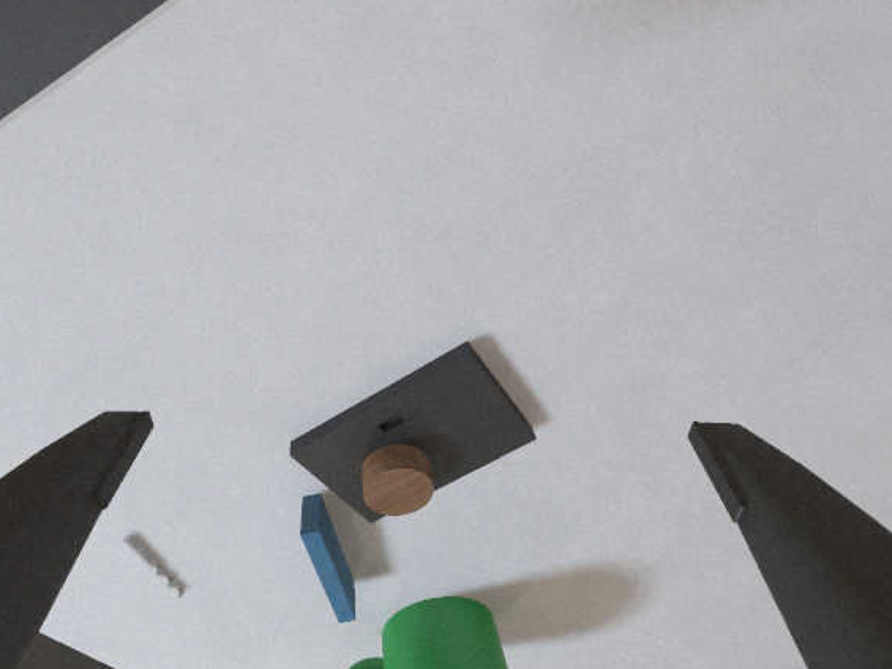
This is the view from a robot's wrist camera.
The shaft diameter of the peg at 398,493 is 32 mm.
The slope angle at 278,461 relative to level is 0°.
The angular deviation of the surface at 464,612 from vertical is 4°.
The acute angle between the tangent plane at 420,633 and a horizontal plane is 87°.
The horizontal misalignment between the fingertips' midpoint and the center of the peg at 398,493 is 134 mm.
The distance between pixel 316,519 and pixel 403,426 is 68 mm.
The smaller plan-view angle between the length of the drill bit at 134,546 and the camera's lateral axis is 77°.
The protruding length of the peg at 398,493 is 15 mm.
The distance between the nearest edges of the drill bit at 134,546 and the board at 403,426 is 103 mm.
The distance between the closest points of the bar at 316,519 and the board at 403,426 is 12 mm.
